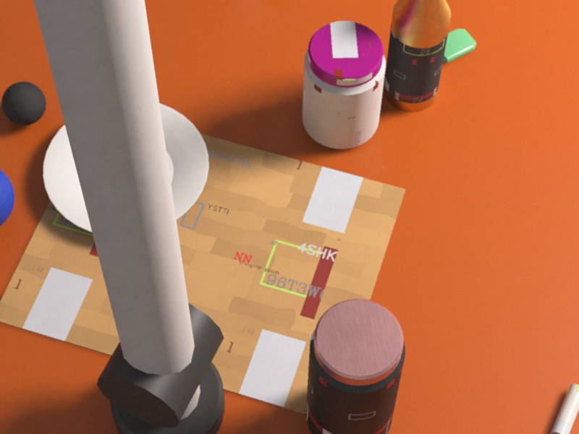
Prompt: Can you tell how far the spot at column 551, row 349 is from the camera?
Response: The camera is 115.2 centimetres from the spot at column 551, row 349.

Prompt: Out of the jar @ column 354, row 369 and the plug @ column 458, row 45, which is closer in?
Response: The jar is the nearer one.

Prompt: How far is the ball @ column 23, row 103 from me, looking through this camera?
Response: The depth is 123.9 centimetres.

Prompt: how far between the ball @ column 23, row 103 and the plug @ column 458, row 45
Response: Roughly 44.0 centimetres.

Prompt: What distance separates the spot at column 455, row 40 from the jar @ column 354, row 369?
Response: About 47.6 centimetres.

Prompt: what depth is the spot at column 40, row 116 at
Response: I'd say 125.6 centimetres.

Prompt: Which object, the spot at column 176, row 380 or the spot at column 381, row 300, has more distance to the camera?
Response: The spot at column 381, row 300 is farther.

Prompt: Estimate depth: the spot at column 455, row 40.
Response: Looks like 132.3 centimetres.

